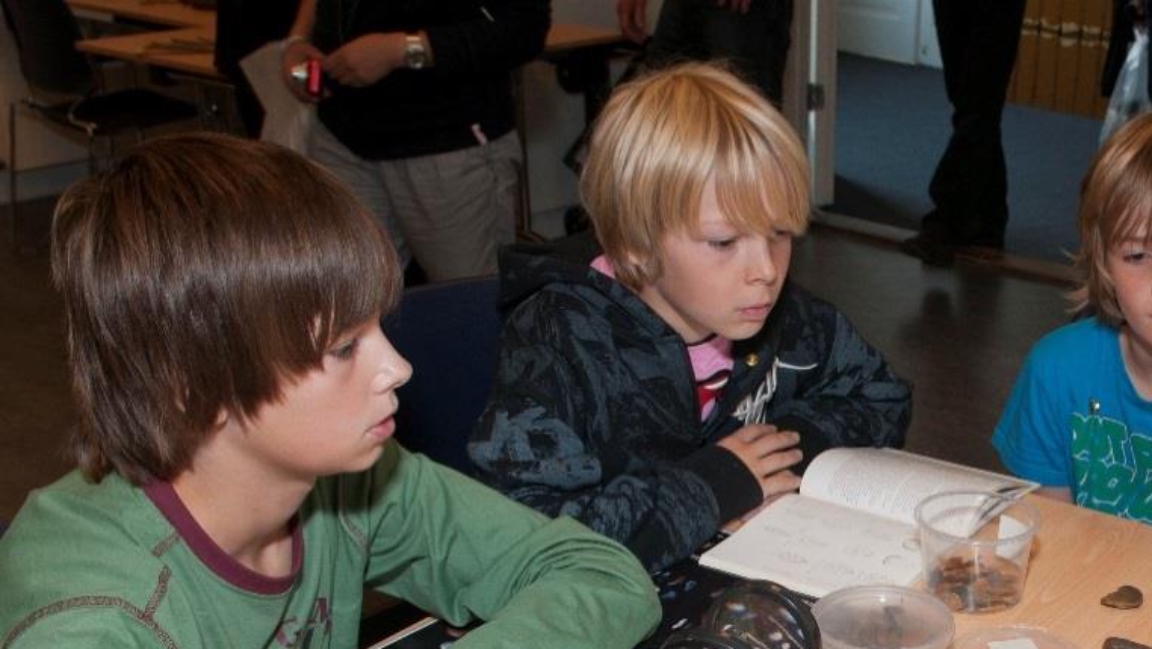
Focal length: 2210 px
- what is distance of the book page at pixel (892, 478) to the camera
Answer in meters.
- That's 2.155m.
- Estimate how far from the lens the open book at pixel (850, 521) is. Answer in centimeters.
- Looks like 211.8cm.
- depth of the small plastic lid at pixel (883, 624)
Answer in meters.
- Approximately 1.882m.
